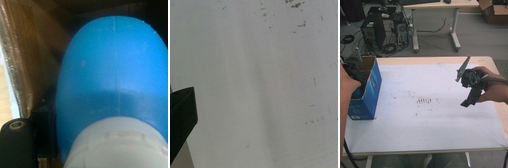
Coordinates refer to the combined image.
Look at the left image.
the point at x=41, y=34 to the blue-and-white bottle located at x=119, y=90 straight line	0.050 m
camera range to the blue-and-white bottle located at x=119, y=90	0.065 m
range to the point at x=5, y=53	0.075 m
